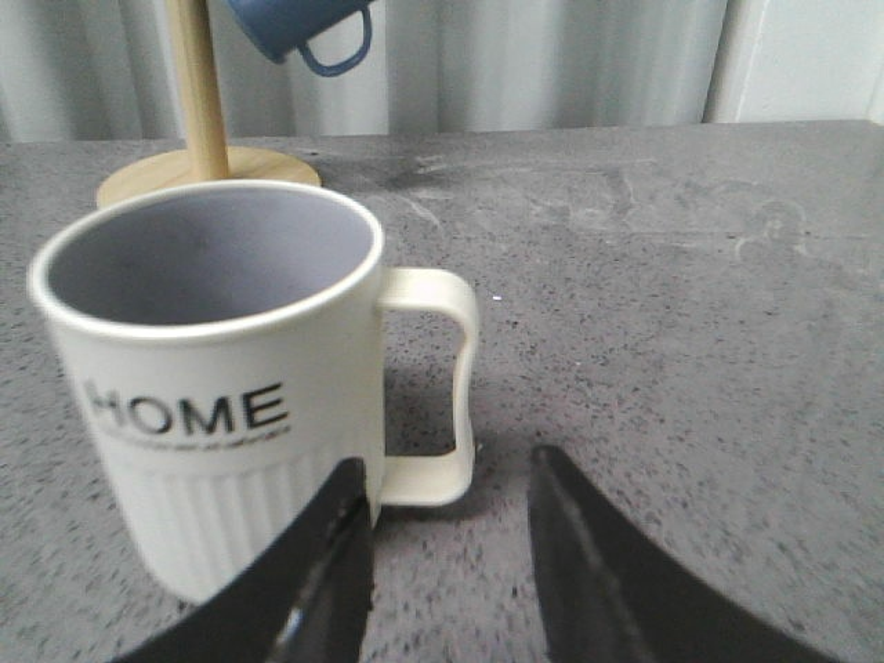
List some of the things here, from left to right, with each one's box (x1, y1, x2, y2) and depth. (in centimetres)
white mug: [28, 181, 478, 602], 14.0 cm
wooden mug holder: [97, 0, 320, 207], 38.6 cm

